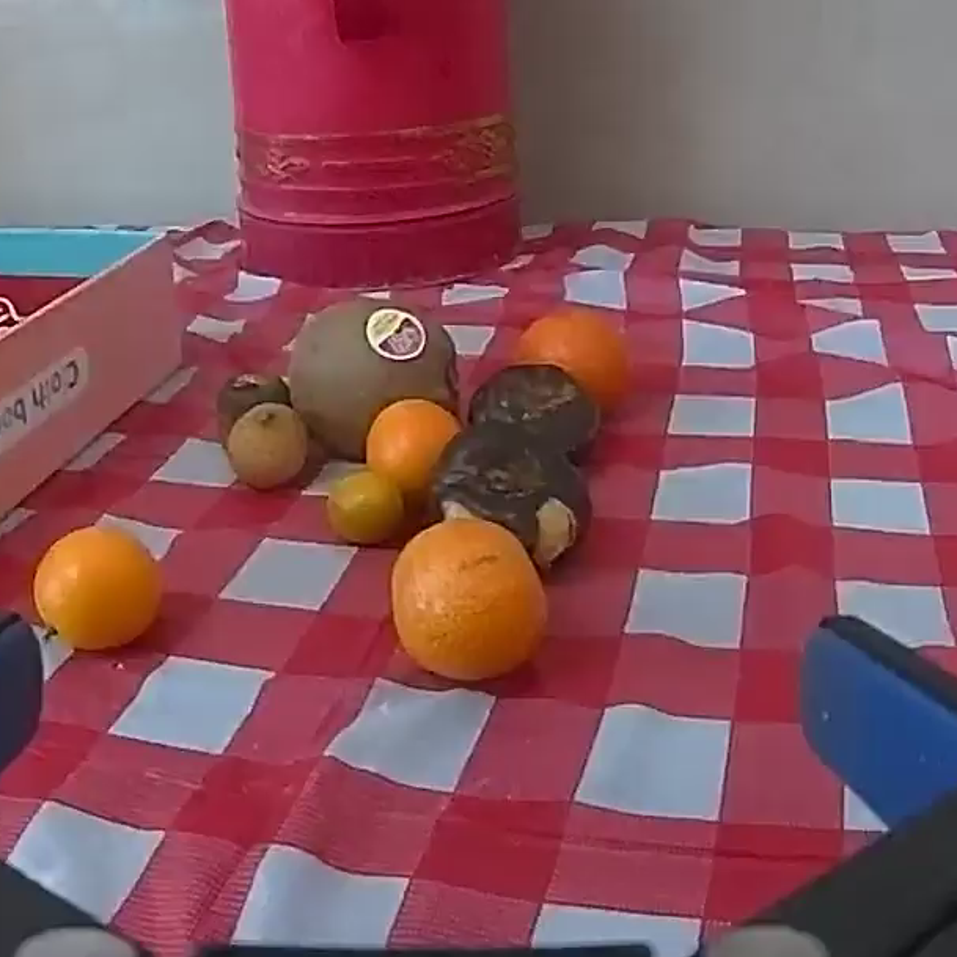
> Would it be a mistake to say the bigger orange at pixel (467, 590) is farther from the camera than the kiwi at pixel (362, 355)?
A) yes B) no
A
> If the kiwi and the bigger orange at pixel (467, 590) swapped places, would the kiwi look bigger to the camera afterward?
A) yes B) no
A
